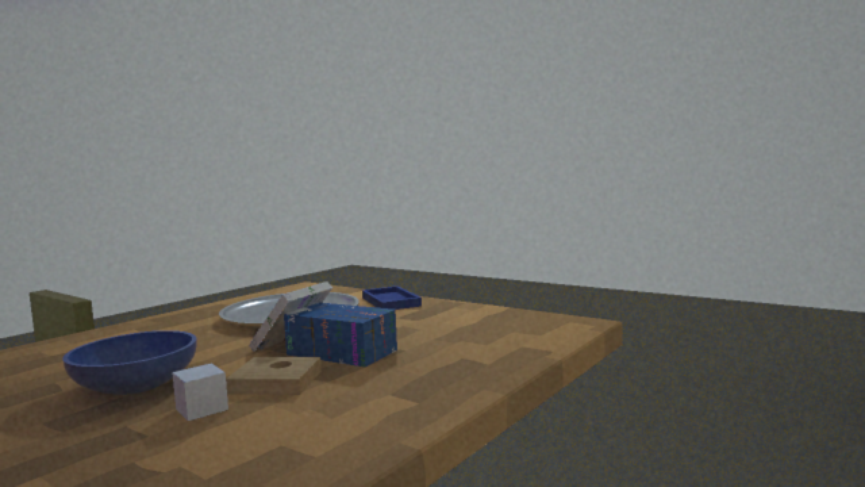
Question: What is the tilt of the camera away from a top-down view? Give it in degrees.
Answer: 83°

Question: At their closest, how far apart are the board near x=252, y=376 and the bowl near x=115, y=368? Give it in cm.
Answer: 4 cm

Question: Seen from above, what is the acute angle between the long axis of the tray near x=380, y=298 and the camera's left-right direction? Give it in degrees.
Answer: 67°

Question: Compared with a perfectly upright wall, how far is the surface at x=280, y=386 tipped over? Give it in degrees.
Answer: 3°

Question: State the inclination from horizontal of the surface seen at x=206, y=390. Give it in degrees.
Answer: 90°

